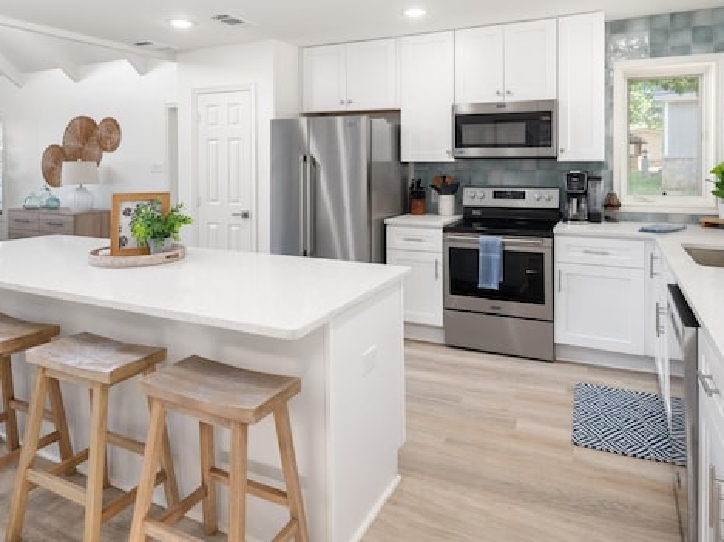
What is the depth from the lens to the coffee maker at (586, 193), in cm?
393.0
